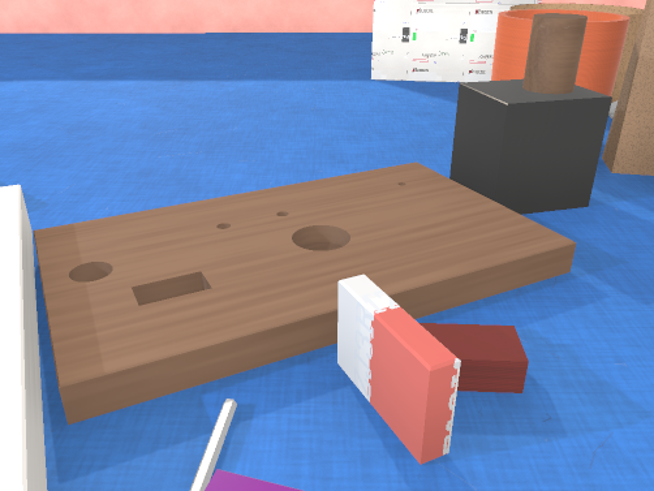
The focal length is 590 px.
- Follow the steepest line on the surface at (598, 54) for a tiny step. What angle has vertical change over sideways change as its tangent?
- Around 89°.
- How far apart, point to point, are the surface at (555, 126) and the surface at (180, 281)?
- Around 0.208 m.
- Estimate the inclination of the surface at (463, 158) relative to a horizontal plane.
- Around 90°.
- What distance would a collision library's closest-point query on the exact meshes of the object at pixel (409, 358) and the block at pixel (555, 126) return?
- Around 0.147 m.
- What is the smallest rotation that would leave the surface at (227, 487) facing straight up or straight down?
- Around 0°.
